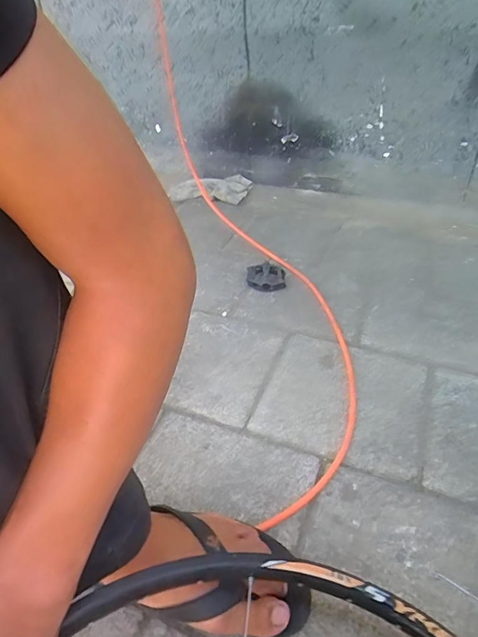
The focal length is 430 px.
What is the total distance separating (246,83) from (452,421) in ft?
2.89

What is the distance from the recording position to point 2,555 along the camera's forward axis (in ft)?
0.89

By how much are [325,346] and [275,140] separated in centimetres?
64.1

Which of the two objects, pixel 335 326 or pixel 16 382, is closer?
pixel 16 382

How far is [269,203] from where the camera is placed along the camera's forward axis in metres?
1.12

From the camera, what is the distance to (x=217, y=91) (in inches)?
43.45

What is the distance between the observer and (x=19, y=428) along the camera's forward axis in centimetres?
27.5

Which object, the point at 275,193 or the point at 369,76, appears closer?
the point at 369,76

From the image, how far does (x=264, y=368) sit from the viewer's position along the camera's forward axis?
695mm

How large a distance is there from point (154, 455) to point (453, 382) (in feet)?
1.58

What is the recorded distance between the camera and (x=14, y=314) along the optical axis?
241 millimetres

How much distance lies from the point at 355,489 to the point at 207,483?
0.19m

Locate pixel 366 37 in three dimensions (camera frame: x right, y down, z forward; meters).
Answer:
(0.183, -0.402, 0.610)

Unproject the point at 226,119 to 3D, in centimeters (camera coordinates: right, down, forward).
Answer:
(-3.5, -53.9, 115.5)

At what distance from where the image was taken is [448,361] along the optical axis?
723 mm

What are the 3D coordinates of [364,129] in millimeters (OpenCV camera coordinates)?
(289, -434, 983)

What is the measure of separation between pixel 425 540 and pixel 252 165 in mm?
1009

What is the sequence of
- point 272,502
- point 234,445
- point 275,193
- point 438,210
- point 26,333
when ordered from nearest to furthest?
point 26,333 < point 272,502 < point 234,445 < point 275,193 < point 438,210

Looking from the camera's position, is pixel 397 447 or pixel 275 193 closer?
pixel 397 447

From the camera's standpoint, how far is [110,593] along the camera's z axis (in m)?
0.34

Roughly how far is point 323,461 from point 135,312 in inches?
15.99

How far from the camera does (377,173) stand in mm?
1187

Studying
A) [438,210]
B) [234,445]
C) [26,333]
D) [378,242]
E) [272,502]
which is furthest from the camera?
[438,210]
